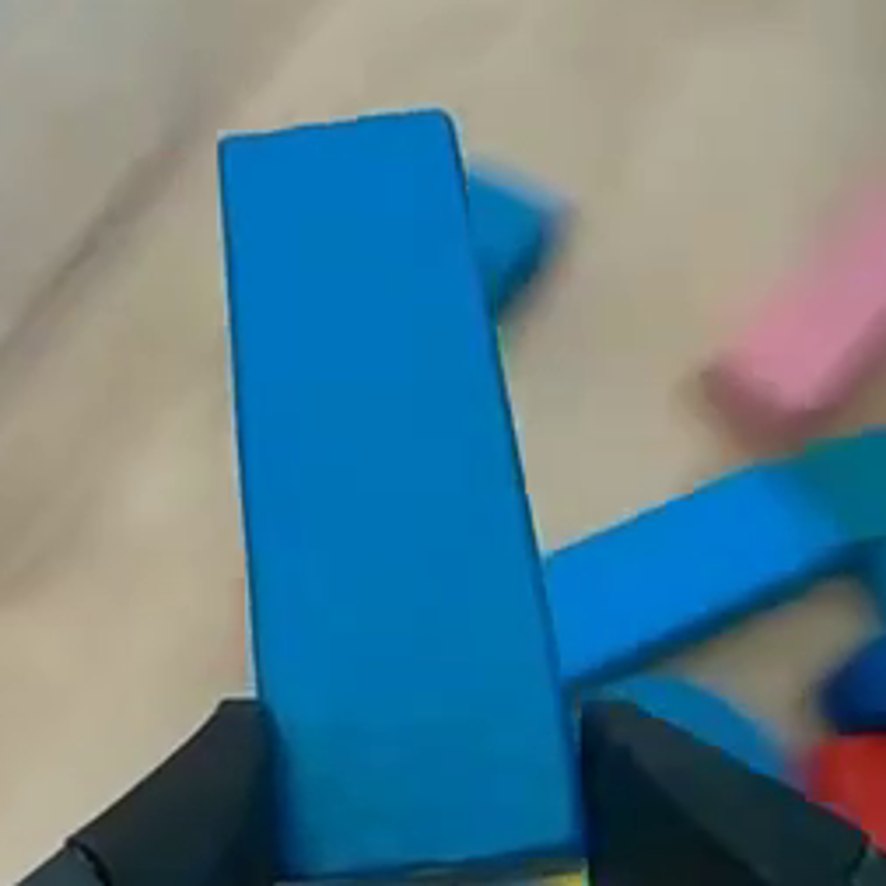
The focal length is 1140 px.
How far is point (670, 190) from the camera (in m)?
0.277
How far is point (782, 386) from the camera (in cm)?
23.3
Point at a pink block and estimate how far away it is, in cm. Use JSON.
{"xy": [817, 337], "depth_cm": 23.9}
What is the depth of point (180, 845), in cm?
7.4
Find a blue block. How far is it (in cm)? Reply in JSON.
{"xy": [407, 667], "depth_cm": 10.7}
